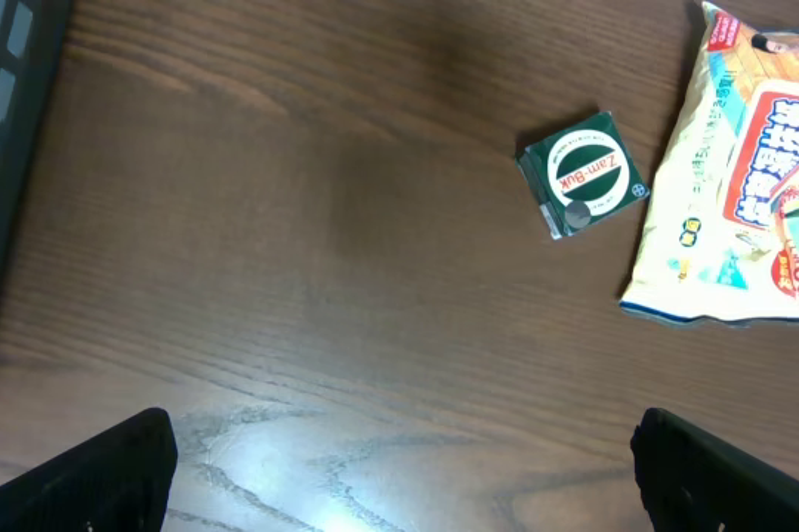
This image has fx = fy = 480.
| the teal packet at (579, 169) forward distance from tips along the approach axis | 231 mm |
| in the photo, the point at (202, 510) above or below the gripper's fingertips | Below |
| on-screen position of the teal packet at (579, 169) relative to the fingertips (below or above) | Above |
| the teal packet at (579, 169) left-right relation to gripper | Right |
